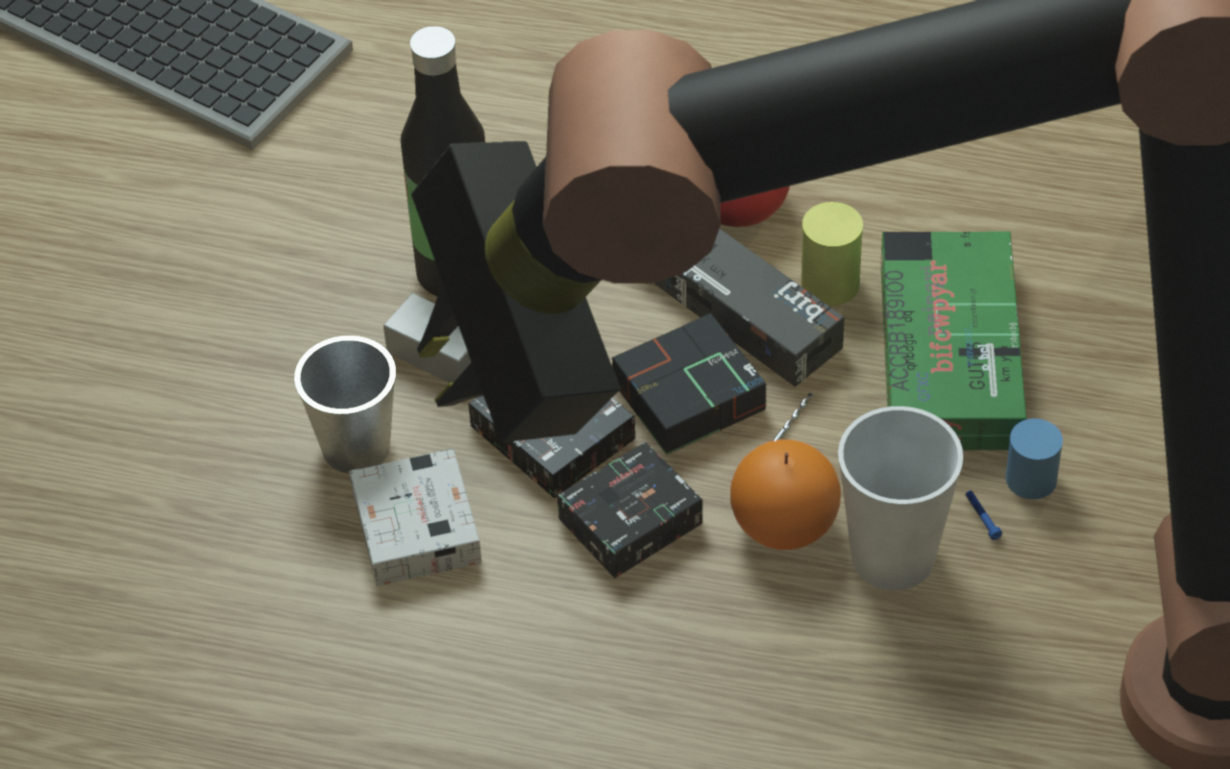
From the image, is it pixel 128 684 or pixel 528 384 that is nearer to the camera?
pixel 528 384

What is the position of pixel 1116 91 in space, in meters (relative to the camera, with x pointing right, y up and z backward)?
(0.246, 0.144, -1.458)

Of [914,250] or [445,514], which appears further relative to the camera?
[914,250]

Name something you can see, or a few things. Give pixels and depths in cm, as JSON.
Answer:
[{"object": "box", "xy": [953, 332], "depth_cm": 210.2}]

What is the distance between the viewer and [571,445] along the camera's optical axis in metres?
2.057

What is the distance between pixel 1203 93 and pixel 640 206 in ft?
0.918

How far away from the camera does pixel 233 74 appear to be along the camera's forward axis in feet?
7.603

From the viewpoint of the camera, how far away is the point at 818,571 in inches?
79.37

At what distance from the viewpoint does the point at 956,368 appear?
2.080 m

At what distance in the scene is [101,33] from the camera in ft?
7.713

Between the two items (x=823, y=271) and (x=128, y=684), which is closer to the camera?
(x=128, y=684)

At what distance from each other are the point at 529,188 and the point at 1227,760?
64.8cm

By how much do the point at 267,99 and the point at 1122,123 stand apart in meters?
0.658

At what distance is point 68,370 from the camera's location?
2.150 metres

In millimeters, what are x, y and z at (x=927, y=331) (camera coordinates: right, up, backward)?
(221, 38, -2103)

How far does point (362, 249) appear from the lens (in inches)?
87.30

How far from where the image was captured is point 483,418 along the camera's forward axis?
2078 mm

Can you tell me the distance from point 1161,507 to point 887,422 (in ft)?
0.714
